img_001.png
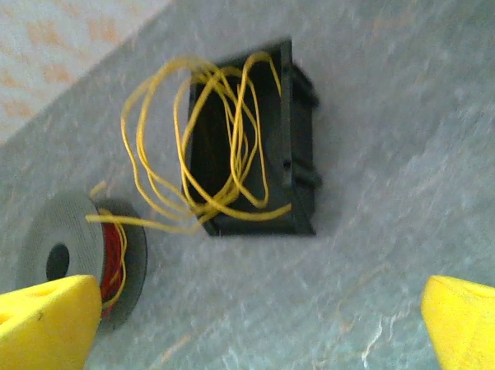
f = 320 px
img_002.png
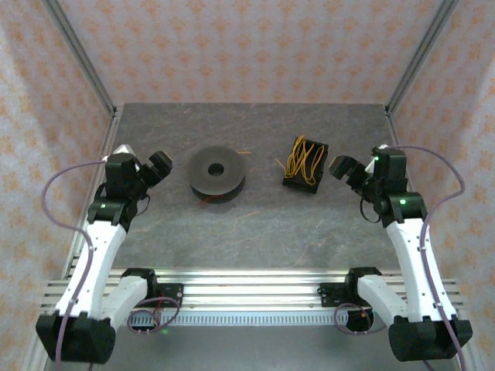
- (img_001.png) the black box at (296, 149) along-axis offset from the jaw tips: 0.197m
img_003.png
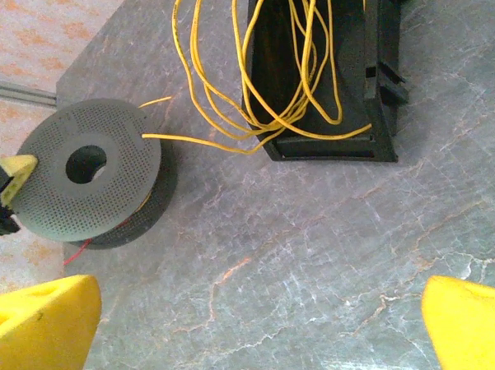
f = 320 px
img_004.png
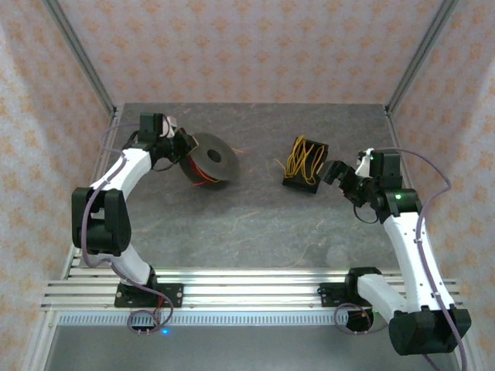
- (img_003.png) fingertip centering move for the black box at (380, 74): right 0.082m, then up 0.036m
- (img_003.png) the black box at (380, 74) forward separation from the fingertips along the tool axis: 0.156m
